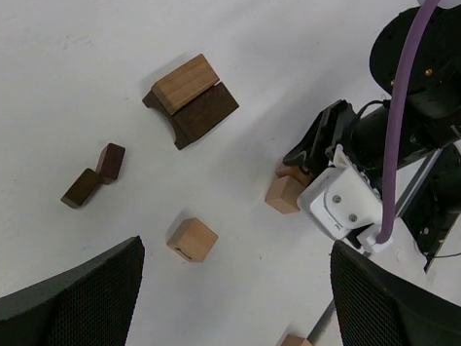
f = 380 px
(1) From the camera, how far is the tan cube? I need it in centimetres. A rough figure will do. Use a full sentence.
Solution: The image puts the tan cube at a depth of 34 centimetres.
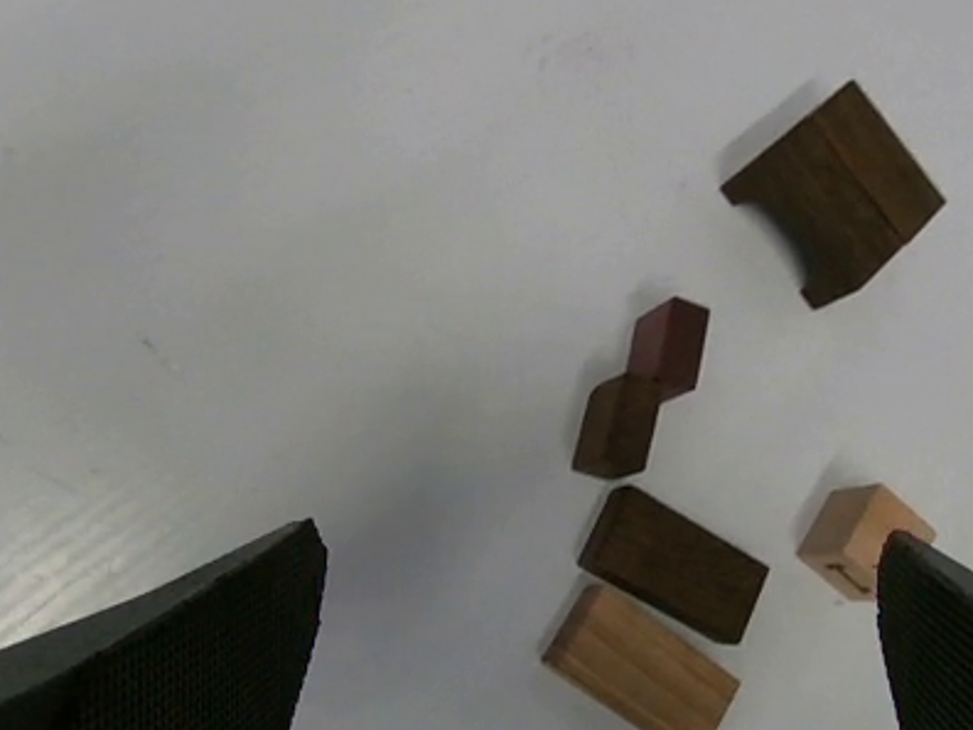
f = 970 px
(2) From the camera, how far is the dark long block at (674,564)? I need it in centimetres. A rough figure will do. Use a full sentence.
Solution: The image puts the dark long block at (674,564) at a depth of 31 centimetres.
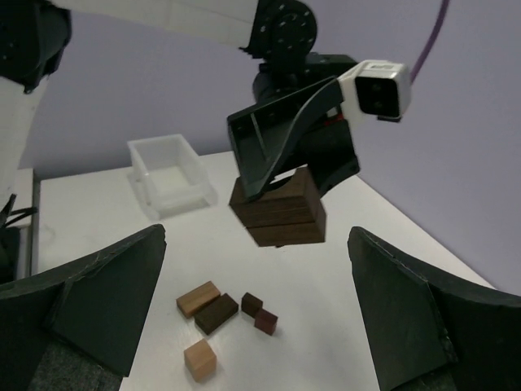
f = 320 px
(3) From the camera, how far is the white plastic tray? I need it in centimetres. A rough figure will do. Use a full sentence.
Solution: The image puts the white plastic tray at a depth of 73 centimetres.
